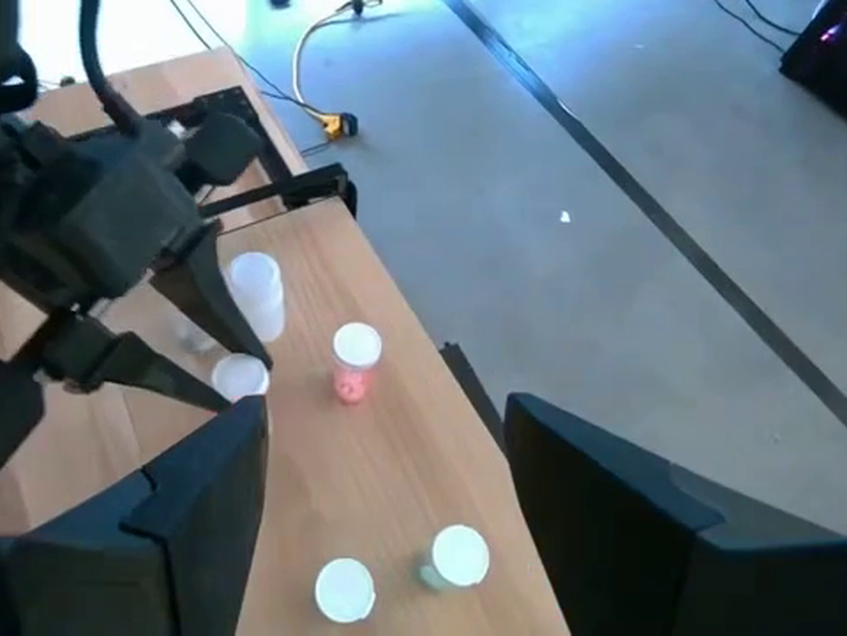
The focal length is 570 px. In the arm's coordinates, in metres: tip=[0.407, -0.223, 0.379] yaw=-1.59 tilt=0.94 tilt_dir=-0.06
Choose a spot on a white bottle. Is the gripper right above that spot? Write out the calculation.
White bottle: at (253, 271)
Where the gripper would land: (347, 571)
Error right in the picture ≈ -0.055 m
Error up in the picture ≈ 0.164 m
Picture right, in the arm's axes = (cos(yaw), sin(yaw)) = (cos(-1.59), sin(-1.59)) = (-0.019, -1.000)
Picture up, in the arm's axes = (-sin(yaw), cos(yaw)) = (1.000, -0.019)
Move = error right × picture right + error up × picture up = -0.055 × (-0.019, -1.000) + 0.164 × (1.000, -0.019) = (0.165, 0.052) m
New position = tip + move = (0.407, -0.223) + (0.165, 0.052) = (0.572, -0.171) m
Length of the move = √(0.165² + 0.052²) = 0.173 m
Lined up (within 0.02 m)? 0.173 ≥ 0.02, so no
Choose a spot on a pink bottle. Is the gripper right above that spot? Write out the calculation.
Pink bottle: at (355, 338)
Where the gripper would land: (347, 571)
Error right in the picture ≈ 0.005 m
Error up in the picture ≈ 0.118 m
Picture right, in the arm's axes = (cos(yaw), sin(yaw)) = (cos(-1.59), sin(-1.59)) = (-0.019, -1.000)
Picture up, in the arm's axes = (-sin(yaw), cos(yaw)) = (1.000, -0.019)
Move = error right × picture right + error up × picture up = 0.005 × (-0.019, -1.000) + 0.118 × (1.000, -0.019) = (0.118, -0.007) m
New position = tip + move = (0.407, -0.223) + (0.118, -0.007) = (0.525, -0.230) m
Length of the move = √(0.118² + (-0.007)²) = 0.118 m
Lined up (within 0.02 m)? 0.118 ≥ 0.02, so no
